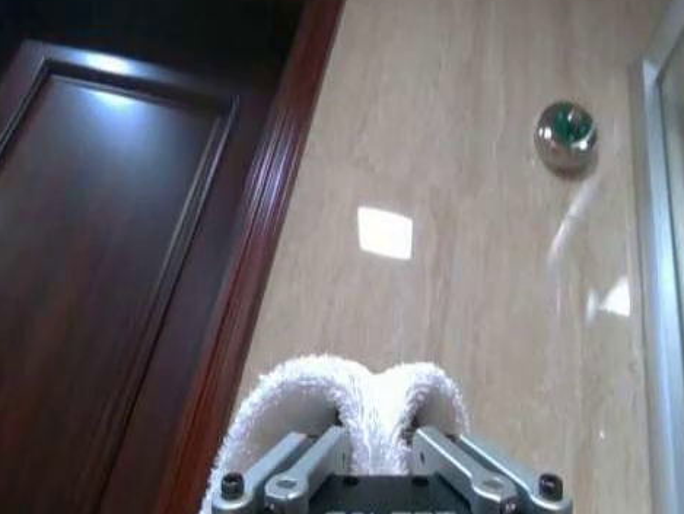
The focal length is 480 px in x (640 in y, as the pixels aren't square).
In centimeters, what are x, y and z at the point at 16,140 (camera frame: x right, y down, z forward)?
(-59.7, -16.0, 87.9)

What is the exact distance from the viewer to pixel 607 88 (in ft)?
2.41

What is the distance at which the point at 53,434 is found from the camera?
0.65 metres

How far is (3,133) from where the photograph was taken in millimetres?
886

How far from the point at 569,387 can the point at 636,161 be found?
289 mm

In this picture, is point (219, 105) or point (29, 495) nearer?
point (29, 495)

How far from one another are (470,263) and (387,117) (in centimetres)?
22.2

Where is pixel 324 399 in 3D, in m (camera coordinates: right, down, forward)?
(-0.006, 0.041, 0.184)

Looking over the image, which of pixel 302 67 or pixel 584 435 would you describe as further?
pixel 302 67

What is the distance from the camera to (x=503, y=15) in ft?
2.66

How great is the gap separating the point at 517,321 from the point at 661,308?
16.7 cm

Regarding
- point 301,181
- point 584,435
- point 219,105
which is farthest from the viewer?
point 219,105

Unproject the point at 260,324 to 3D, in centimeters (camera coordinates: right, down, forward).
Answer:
(-10.3, 6.5, 60.6)

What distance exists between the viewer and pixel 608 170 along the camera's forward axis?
673 mm

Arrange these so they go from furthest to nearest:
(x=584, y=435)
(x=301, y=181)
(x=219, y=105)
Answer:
(x=219, y=105) → (x=301, y=181) → (x=584, y=435)

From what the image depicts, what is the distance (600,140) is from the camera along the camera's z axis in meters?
0.69

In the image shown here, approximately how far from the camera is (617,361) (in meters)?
0.56

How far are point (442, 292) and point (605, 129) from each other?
0.33m

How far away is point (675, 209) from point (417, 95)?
37.5 cm

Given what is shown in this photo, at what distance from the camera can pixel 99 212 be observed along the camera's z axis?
2.625 feet

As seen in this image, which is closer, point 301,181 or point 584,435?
point 584,435

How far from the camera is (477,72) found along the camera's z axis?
2.500 feet

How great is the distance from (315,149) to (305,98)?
74 millimetres
